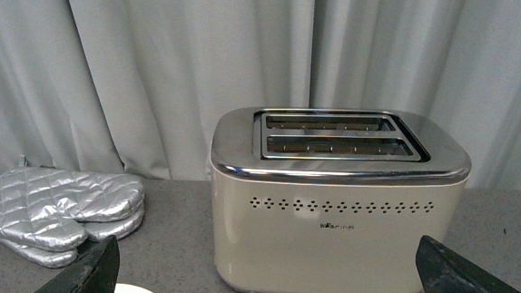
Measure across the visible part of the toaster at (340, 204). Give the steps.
Actual span: about 22.6 cm
Edge pixels: (213, 202), (455, 206)
Apparent span = sqrt((455 - 213)^2 + (206 - 202)^2) = 242 px
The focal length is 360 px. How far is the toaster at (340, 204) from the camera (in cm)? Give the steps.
Distance = focal length * actual span / apparent span = 360 * 22.6 / 242 = 33.6 cm
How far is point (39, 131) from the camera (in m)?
0.61
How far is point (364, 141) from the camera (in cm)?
36.8
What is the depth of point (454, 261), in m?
0.09
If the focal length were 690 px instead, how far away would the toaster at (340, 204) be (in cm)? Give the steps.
Distance = focal length * actual span / apparent span = 690 * 22.6 / 242 = 64.4 cm
